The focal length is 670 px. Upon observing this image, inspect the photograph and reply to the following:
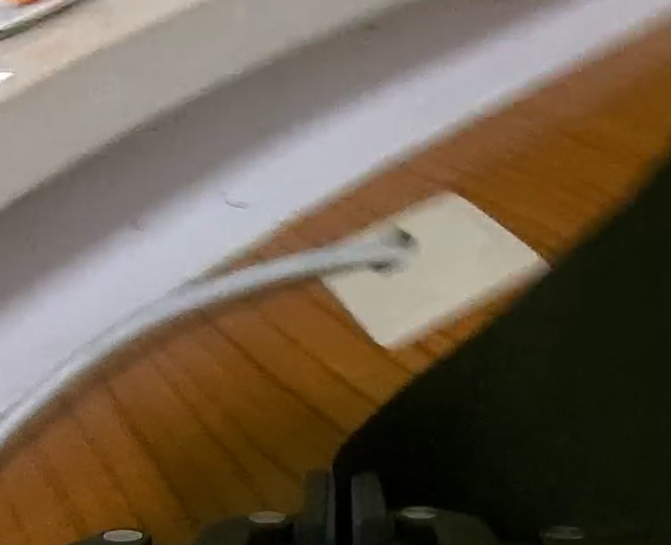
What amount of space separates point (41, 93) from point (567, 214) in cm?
21.3

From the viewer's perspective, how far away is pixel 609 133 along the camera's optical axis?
0.319 metres

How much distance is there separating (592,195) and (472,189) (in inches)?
2.16

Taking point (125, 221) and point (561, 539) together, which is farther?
point (125, 221)

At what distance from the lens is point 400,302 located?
0.252m

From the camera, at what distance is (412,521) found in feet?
0.329

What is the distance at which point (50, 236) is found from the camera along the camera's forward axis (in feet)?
0.712

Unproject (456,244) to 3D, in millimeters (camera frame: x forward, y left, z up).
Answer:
(272, -50, 12)

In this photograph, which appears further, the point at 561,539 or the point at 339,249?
the point at 339,249

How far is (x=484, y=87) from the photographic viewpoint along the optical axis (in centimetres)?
32.8

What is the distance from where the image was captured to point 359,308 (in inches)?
10.00

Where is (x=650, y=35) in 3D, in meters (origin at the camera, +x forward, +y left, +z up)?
(0.400, -0.213, 0.167)

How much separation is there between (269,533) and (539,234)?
206mm

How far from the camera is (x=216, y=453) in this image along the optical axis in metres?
0.216

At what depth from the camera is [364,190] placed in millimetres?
305

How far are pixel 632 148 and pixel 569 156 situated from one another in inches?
1.36

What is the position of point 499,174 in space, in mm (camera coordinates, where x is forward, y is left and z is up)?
(306, -77, 47)

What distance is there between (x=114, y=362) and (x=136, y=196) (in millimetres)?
69

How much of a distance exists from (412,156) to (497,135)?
48 mm

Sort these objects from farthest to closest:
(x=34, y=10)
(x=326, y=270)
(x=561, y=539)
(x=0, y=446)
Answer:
(x=326, y=270)
(x=0, y=446)
(x=34, y=10)
(x=561, y=539)

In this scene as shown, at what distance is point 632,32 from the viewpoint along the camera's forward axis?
0.390 metres

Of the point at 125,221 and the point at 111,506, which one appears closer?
the point at 111,506

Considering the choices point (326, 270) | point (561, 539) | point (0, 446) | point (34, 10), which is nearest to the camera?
point (561, 539)
